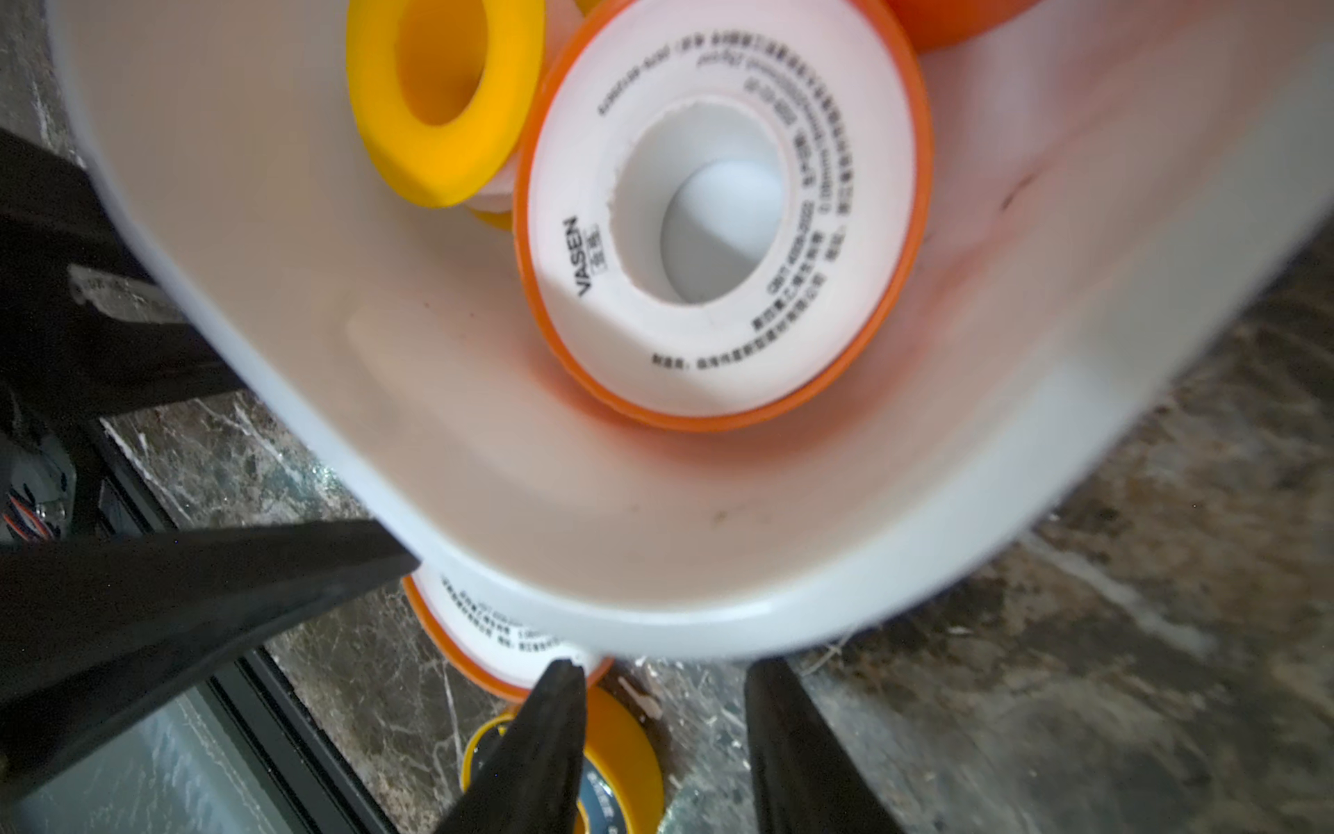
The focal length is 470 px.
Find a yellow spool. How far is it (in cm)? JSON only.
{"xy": [618, 751], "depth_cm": 11.9}
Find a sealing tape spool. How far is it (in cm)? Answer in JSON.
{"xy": [780, 88], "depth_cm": 7.3}
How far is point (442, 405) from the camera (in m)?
0.075
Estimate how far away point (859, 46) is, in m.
0.067
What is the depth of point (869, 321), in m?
0.071
